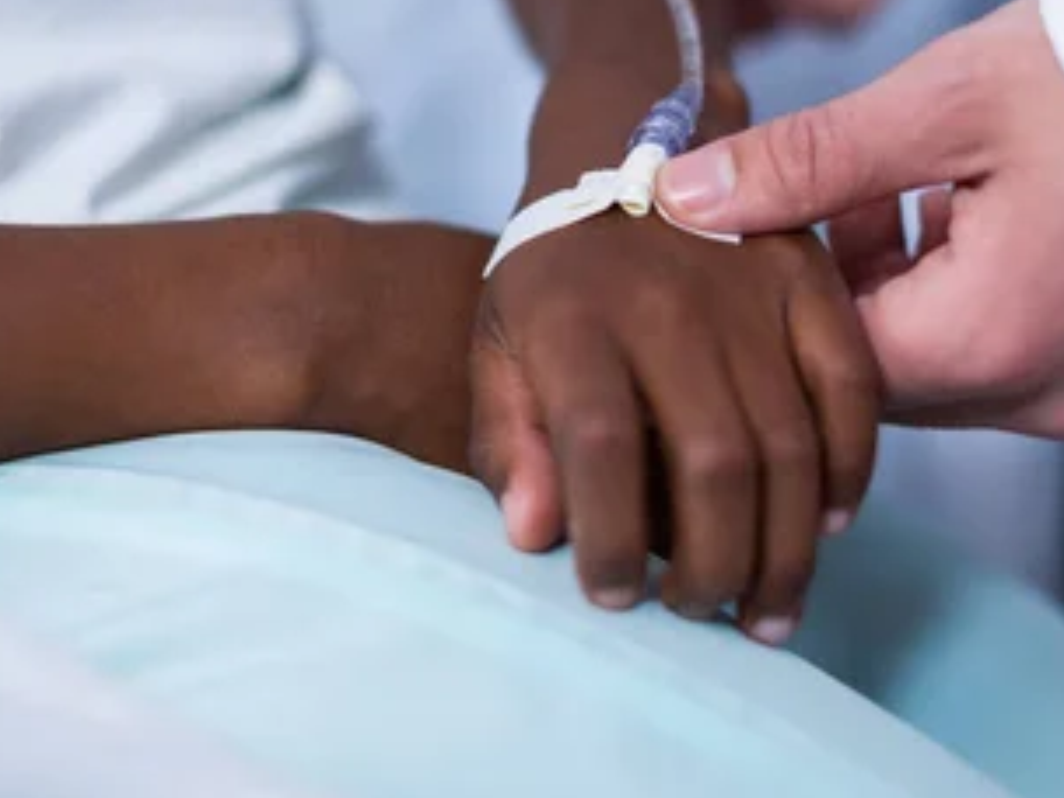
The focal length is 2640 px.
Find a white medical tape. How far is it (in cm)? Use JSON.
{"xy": [575, 211], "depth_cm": 54.4}
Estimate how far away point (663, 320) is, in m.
0.520
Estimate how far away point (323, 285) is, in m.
0.542
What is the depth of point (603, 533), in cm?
49.2
